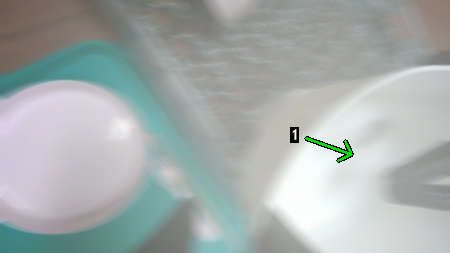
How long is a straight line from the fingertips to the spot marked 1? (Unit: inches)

3.5

